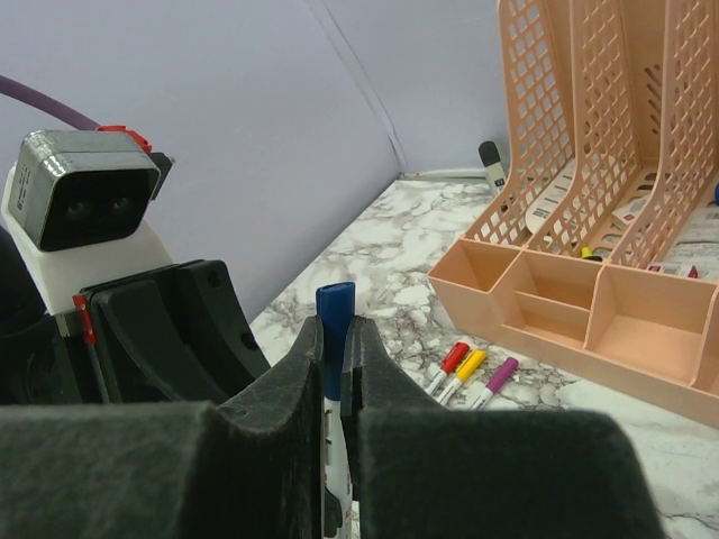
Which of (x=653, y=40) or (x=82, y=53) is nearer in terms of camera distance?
(x=653, y=40)

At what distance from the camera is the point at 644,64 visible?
48.0 cm

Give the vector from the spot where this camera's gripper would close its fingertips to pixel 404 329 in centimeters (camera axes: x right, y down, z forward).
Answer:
(6.2, 5.5, 41.2)

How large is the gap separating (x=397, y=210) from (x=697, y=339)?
1.705 ft

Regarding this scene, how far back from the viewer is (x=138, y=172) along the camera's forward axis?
0.564 feet

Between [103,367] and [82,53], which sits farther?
[82,53]

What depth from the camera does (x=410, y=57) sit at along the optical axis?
713 millimetres

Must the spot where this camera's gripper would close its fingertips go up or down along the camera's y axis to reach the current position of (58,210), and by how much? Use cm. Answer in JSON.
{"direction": "up", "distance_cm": 4.0}

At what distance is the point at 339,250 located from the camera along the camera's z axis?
789 mm

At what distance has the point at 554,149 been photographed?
1.889 feet

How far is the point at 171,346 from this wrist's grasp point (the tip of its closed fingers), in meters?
0.07

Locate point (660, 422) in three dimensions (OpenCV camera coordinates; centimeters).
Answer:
(23.5, 11.9, 34.4)

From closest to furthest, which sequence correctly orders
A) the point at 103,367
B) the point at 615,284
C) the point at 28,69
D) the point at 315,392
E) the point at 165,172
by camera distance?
the point at 315,392, the point at 103,367, the point at 165,172, the point at 615,284, the point at 28,69

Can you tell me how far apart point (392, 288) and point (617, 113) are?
34.8cm

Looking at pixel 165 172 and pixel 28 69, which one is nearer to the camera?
pixel 165 172

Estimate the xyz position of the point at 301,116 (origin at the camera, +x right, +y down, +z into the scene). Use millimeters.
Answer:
(-105, -273, 776)

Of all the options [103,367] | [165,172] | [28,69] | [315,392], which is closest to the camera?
[315,392]

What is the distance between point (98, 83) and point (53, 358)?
53.1cm

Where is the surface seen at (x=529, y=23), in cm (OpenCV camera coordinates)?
(19.1, -28.2, 49.6)

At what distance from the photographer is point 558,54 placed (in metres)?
0.53

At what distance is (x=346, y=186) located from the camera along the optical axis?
0.86 meters

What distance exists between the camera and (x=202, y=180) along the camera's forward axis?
697 millimetres

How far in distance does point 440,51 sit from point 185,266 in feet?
1.98

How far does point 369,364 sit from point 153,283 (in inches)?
4.61

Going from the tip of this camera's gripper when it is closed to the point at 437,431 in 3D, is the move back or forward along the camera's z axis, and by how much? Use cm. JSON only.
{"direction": "back", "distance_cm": 11.6}

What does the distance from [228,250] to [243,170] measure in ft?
0.45

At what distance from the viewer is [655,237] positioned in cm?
42.8
